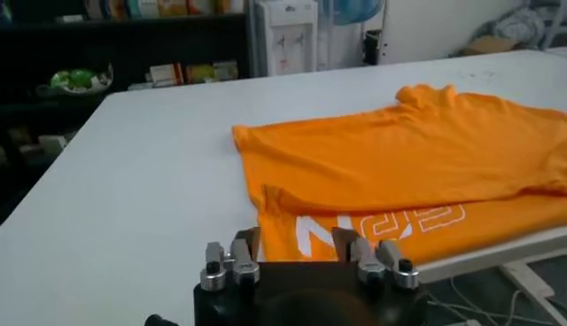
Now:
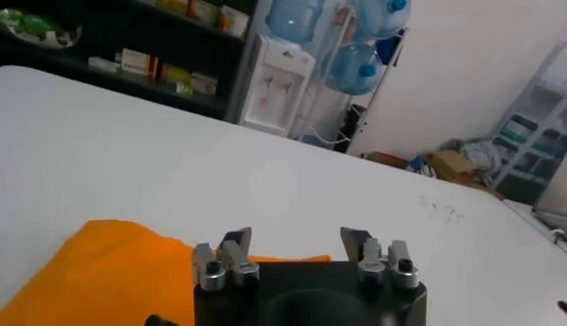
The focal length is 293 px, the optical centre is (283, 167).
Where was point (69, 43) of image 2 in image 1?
[108, 82]
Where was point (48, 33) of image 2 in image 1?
[92, 79]
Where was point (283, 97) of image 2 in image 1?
[299, 51]
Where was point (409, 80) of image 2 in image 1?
out of view
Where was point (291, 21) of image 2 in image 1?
out of view
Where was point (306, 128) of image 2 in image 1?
hidden
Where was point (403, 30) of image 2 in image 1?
out of view
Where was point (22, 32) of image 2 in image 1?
[74, 87]
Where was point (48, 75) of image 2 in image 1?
[135, 92]
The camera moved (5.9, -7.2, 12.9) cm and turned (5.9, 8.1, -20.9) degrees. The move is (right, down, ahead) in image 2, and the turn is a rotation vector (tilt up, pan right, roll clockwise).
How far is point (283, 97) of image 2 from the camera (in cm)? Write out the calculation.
In image 1: (299, 51)
Lens distortion: small
With the camera's turn undone = (299, 51) rotated by (-5.9, -8.1, 20.9) degrees = (292, 90)
Disparity in x = 292 - 283 = 9 px, too small to triangulate
Depth by eye ~ 157.9 cm
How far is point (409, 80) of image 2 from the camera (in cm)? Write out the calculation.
In image 1: out of view, so can't triangulate
Depth by eye ~ 199.8 cm
